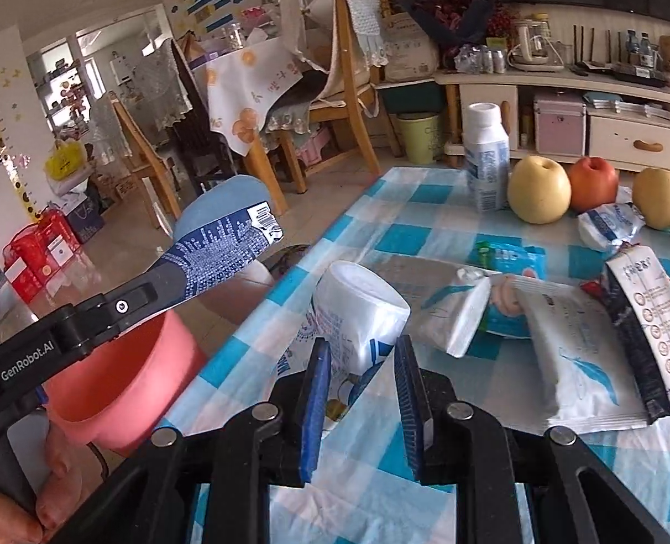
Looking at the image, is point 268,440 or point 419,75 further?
point 419,75

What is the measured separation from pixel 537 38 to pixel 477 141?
3.783 feet

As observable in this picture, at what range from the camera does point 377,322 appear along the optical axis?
11.8cm

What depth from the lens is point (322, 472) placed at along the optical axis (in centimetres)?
21.7

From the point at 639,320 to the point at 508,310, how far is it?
0.112 metres

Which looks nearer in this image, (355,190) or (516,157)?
(516,157)

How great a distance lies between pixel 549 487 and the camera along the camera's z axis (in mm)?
55

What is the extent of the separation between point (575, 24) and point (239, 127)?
156.6 cm

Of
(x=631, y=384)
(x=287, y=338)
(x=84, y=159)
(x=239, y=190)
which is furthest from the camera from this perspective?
(x=84, y=159)

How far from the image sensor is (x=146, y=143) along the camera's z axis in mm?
1478

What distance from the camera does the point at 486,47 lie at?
1.050 metres

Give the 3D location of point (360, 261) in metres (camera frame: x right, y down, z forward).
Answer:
(0.029, -0.012, 0.393)

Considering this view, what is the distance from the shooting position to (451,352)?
0.230 meters

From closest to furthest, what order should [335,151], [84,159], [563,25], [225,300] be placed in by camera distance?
[225,300], [563,25], [335,151], [84,159]

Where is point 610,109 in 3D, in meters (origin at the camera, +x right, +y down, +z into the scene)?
(1.079, -0.645, 0.892)

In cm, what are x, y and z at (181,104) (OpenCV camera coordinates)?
(-63.3, -66.4, 114.8)

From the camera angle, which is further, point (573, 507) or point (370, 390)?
point (370, 390)

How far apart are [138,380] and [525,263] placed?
1.248 feet

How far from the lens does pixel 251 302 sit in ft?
1.416

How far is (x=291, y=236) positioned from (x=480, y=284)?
119.3cm

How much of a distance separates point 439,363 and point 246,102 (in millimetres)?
1288

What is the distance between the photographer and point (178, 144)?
61.24 inches

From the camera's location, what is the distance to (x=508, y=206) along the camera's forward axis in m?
0.393
